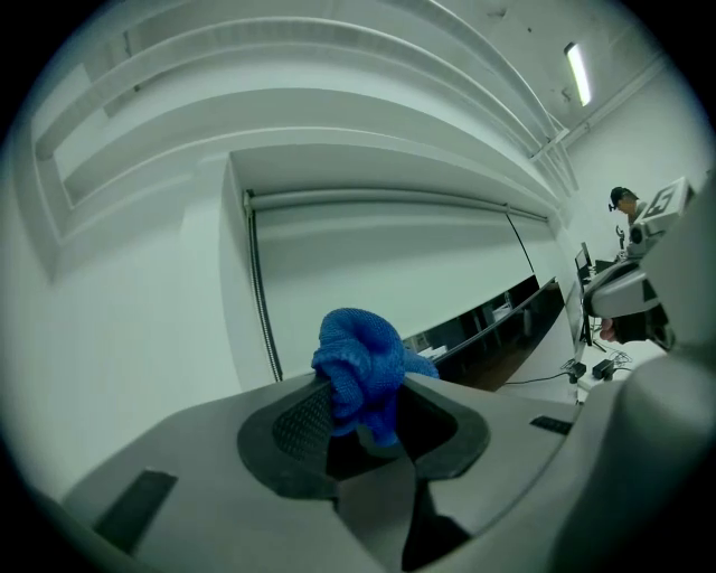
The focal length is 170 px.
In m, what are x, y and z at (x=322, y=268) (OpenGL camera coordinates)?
(-0.119, 0.062, -0.536)

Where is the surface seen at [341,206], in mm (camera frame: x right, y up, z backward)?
(-70, 320, -627)

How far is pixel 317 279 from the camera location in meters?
0.520

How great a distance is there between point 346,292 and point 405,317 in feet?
0.721

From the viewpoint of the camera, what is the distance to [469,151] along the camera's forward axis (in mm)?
732

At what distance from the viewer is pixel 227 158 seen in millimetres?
324

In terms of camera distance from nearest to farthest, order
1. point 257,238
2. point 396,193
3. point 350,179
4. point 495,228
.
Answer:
point 257,238
point 350,179
point 396,193
point 495,228

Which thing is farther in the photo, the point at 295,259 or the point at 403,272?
the point at 403,272

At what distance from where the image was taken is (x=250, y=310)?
15.06 inches

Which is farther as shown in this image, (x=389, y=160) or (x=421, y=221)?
(x=421, y=221)

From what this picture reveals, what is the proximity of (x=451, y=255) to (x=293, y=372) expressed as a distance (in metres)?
0.776

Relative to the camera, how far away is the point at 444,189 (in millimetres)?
788

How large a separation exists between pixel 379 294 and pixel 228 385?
0.469 meters

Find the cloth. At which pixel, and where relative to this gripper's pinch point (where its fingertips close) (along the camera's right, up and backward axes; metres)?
(359,365), offset (-0.008, 0.011, 0.024)

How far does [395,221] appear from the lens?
2.238ft

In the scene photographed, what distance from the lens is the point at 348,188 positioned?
622 millimetres

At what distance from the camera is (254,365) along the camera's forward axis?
309 millimetres

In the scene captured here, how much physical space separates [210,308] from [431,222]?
0.864 meters
